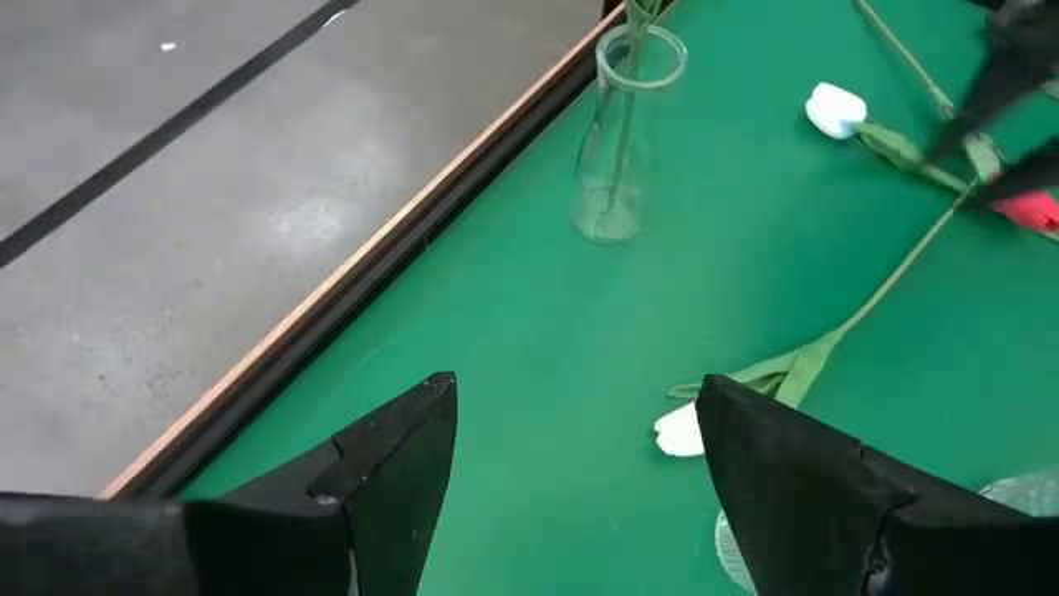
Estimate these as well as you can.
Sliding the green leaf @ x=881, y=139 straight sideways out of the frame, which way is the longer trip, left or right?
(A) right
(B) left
(B)
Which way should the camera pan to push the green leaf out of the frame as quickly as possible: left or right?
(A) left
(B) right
(A)
